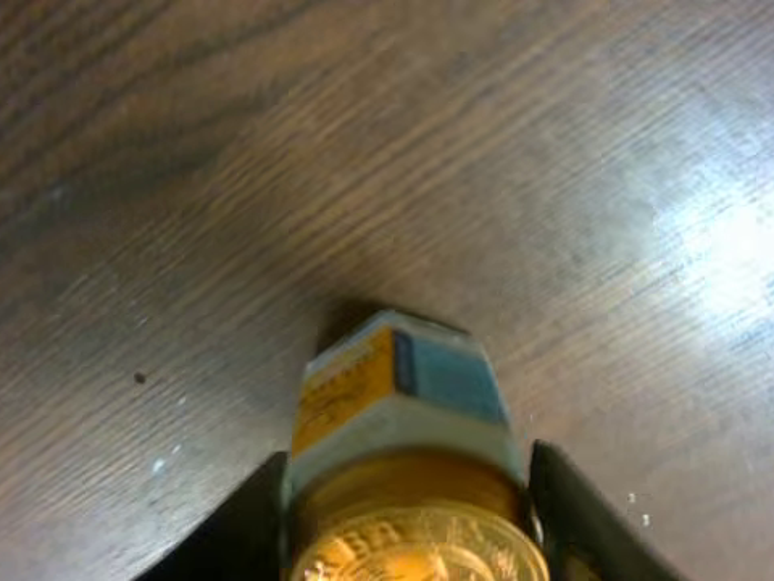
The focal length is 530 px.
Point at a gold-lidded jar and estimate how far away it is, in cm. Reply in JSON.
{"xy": [403, 491], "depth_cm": 7.2}
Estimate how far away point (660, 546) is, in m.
0.146
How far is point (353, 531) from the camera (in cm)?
7.0
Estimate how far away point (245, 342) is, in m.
0.114
